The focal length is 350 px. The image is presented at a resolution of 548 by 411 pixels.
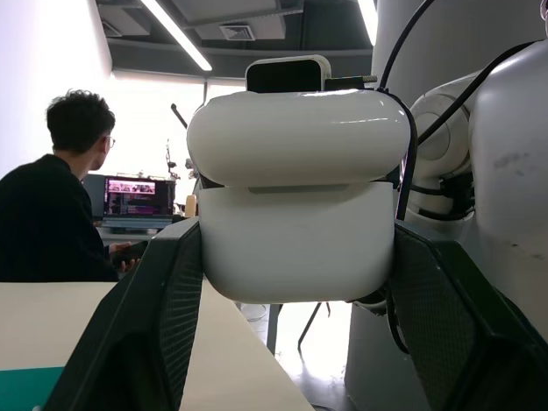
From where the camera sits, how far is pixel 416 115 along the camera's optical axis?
0.963 ft

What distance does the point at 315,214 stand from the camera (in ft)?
0.28

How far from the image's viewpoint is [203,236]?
0.09 m

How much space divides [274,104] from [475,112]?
211 mm

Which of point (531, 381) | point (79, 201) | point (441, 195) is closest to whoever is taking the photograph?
point (531, 381)

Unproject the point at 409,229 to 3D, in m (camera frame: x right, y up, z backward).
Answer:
(0.034, -0.006, -0.088)

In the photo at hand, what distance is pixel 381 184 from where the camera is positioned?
85 mm

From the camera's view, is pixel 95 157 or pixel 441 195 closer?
pixel 441 195

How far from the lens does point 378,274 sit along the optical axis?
86 mm

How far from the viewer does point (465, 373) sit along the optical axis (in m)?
0.06

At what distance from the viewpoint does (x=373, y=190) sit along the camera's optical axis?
8.5cm

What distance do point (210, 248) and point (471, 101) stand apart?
0.796ft

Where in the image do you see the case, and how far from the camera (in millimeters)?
(299, 216), 86 millimeters

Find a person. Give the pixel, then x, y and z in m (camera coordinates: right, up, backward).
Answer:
(53, 216), at (-0.576, -0.027, -0.888)

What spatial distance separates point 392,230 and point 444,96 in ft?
0.75

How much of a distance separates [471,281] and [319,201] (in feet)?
0.12

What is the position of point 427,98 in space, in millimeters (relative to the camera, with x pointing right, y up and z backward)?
(128, 90, -288)

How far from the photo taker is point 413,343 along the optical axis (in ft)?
0.26

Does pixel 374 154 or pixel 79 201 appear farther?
pixel 79 201
